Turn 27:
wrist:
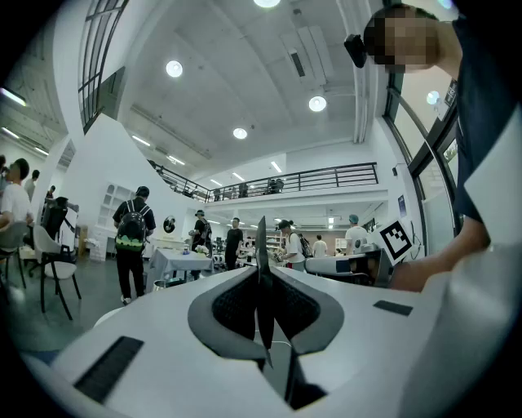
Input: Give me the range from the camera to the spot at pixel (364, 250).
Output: approximately 0.18 m
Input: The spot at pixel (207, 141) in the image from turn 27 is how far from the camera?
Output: approximately 6.72 m
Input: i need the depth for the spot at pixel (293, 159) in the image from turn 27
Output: approximately 5.84 m
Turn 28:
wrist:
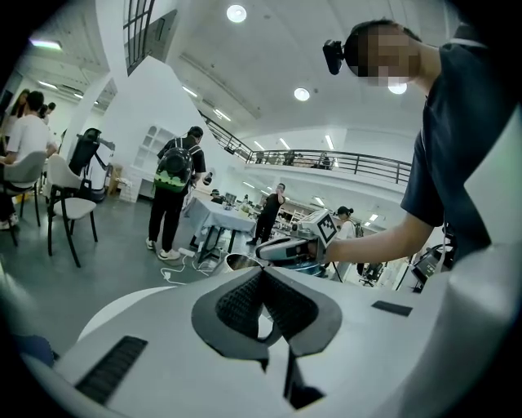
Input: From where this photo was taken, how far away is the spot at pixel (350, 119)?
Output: approximately 4.07 m
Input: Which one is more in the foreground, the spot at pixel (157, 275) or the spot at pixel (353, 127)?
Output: the spot at pixel (157, 275)
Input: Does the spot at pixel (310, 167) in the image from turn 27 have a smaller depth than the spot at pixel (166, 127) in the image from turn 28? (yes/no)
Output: no
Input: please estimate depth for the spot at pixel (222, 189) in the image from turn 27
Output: approximately 7.73 m
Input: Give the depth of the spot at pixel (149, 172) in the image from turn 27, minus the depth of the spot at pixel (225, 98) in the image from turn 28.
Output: -2.85 m
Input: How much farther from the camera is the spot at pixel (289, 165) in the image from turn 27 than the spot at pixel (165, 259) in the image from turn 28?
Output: 4.56 m
